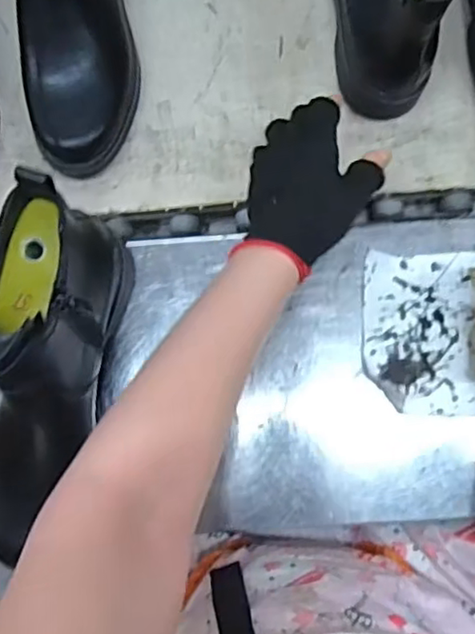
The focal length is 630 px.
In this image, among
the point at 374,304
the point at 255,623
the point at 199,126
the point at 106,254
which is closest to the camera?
the point at 255,623

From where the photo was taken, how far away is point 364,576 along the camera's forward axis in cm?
44.0

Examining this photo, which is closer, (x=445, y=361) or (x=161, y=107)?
(x=445, y=361)

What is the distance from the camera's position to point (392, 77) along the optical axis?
19.05 inches

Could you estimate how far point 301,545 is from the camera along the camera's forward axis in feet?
1.63

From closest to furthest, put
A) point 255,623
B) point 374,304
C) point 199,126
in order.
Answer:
point 255,623, point 374,304, point 199,126

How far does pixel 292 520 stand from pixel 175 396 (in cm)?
26.8

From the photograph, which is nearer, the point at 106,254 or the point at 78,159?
the point at 106,254

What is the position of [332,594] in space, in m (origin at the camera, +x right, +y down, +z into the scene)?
(0.061, 0.181, 0.411)

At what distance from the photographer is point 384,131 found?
54.1cm

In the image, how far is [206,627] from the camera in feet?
1.32

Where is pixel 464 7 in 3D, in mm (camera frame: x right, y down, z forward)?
(195, -267, 544)

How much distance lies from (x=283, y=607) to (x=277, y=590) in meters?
0.02

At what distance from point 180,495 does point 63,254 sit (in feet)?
0.51

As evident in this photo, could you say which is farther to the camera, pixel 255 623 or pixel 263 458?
pixel 263 458

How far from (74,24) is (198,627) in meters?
0.46

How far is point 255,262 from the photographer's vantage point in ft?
1.30

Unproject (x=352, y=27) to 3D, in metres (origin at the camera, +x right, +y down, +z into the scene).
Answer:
(0.092, -0.232, 0.504)

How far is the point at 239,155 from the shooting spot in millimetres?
542

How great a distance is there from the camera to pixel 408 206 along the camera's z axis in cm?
54.6

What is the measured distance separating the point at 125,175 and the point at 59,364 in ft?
0.71

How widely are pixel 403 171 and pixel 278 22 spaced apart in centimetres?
17.3

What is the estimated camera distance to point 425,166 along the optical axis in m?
0.54
